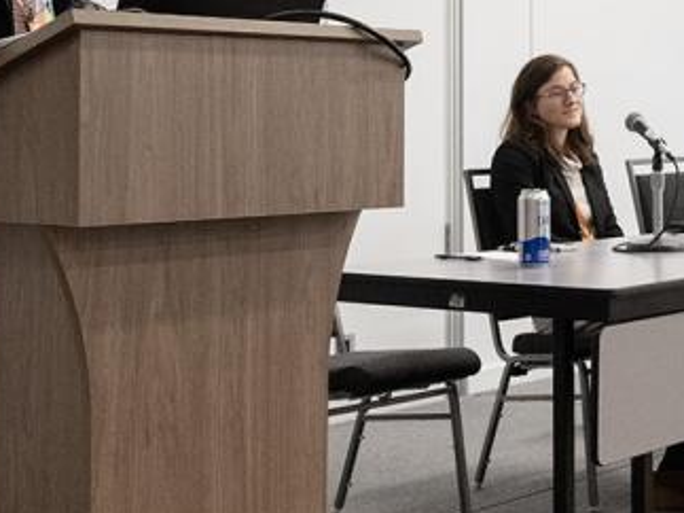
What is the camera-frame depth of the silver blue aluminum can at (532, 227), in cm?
320.5
